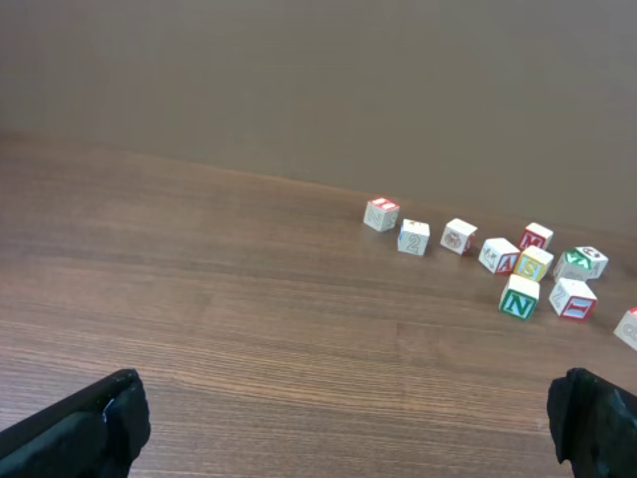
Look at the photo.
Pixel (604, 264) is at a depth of 19.6 inches.
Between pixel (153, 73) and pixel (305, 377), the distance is 18.1 inches.
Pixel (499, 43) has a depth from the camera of 20.6 inches.
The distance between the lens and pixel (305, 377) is 12.6 inches.
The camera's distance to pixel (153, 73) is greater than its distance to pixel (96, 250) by 6.2 inches.
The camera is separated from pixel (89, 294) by 14.5 inches.
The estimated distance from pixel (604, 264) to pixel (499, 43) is 12.0 inches.
